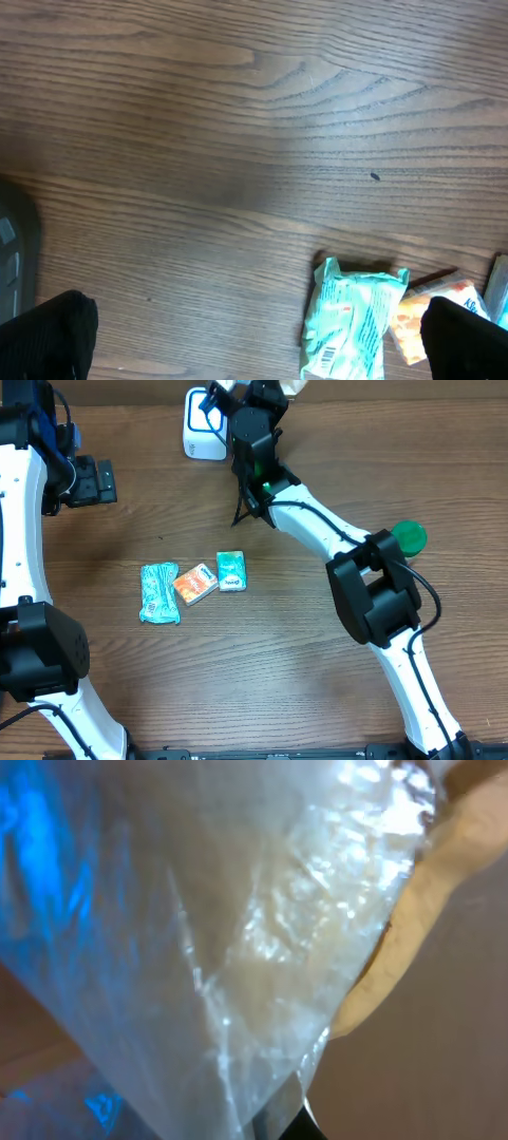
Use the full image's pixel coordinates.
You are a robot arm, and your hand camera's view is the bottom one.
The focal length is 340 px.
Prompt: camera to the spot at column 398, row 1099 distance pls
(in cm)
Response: 32.3

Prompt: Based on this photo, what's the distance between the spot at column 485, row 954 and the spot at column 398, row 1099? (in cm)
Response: 16.1

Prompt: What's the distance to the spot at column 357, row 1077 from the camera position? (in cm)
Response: 30.3

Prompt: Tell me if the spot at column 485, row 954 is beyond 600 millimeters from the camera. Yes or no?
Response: no

